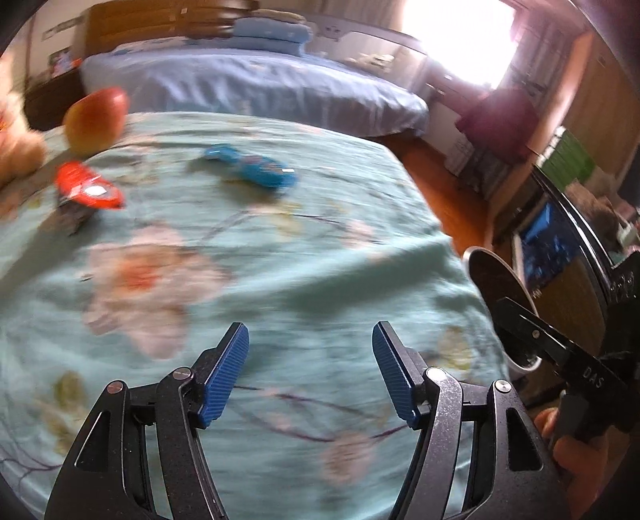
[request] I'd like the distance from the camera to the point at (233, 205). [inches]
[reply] 7.7 inches
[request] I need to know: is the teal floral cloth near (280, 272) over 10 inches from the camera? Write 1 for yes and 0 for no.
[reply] 0
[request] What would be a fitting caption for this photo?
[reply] An open gripper faces a floral cloth with a few small items on it in a bedroom.
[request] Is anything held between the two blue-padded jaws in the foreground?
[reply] No, the jaws are open and hold nothing.
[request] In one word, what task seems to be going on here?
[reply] Picking
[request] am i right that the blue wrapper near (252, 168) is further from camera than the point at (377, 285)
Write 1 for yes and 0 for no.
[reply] 1
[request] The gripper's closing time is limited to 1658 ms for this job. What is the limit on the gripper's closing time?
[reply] 1658 ms
